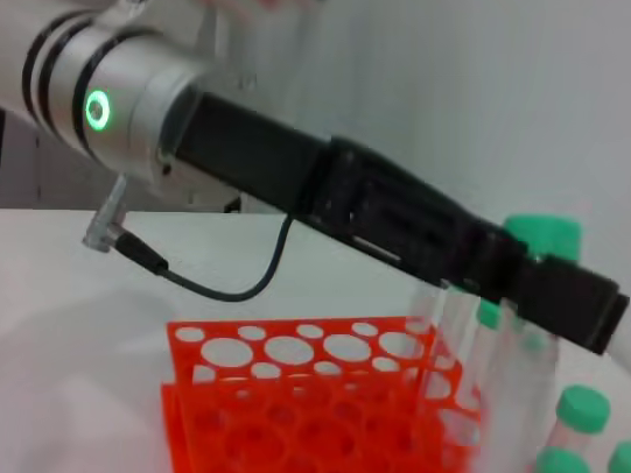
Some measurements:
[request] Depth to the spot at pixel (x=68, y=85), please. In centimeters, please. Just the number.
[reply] 25.8
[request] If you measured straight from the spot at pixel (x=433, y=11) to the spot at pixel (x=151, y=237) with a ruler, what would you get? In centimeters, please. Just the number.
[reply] 43.7
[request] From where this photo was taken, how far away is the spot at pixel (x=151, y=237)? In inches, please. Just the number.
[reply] 23.7
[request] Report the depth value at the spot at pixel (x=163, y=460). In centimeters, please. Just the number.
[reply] 38.4
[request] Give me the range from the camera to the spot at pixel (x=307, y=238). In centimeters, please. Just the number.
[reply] 64.9
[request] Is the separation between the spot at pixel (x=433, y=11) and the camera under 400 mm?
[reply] no
